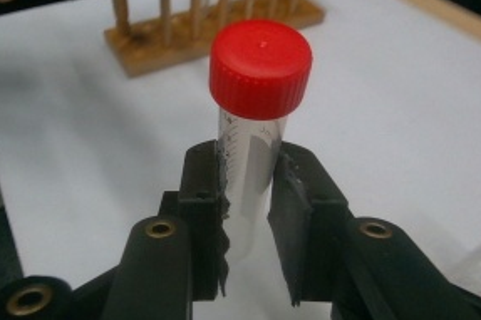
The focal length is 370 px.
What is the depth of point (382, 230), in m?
0.071
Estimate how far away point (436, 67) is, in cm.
37.2
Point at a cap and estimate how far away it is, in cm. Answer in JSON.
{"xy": [262, 54], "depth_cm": 5.7}
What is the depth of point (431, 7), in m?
0.496
